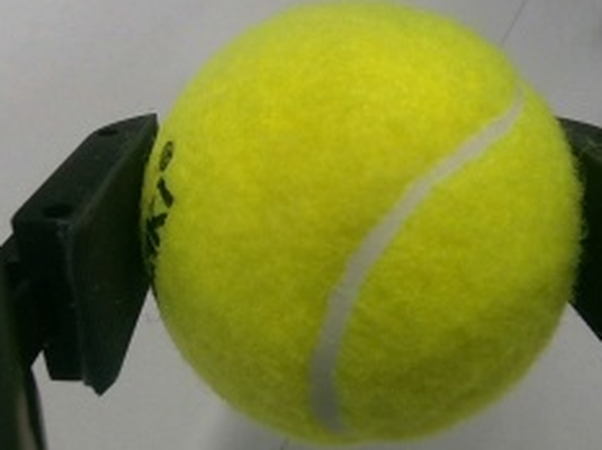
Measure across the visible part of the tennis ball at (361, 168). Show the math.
Physical span ≈ 5.3 cm
Endpoints: (361, 1), (361, 441)
Span in pixels = 441 − 1 = 440 px
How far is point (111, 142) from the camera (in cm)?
9.5
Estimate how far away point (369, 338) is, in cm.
5.7
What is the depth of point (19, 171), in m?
0.19
